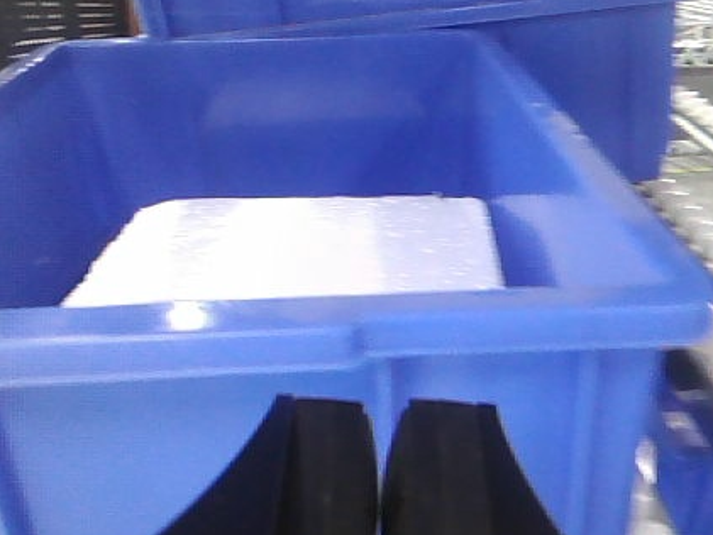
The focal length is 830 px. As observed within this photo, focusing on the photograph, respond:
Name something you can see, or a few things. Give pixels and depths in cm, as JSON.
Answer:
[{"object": "blue crate", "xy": [261, 364], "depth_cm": 24.8}, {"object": "white foam slab", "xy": [295, 244], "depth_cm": 52.8}]

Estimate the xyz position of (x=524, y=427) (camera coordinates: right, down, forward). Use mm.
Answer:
(57, 54, 284)

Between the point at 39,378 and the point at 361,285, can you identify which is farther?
the point at 361,285

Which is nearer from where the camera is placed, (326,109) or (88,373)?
(88,373)

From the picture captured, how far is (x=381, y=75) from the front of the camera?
682 mm

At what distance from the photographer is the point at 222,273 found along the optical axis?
49.4 cm

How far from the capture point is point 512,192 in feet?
1.650

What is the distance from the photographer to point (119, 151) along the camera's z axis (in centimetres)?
70.7

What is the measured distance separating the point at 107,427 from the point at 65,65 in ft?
1.541

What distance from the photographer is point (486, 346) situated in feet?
0.828

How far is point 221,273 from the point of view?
19.44 inches

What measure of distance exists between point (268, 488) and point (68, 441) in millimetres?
204

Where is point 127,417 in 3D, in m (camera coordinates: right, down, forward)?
(-0.075, 0.049, 0.274)

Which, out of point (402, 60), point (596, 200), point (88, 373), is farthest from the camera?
point (402, 60)

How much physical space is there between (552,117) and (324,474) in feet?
1.213

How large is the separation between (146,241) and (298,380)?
309 mm

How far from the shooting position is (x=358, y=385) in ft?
0.867

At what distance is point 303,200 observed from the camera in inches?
23.34
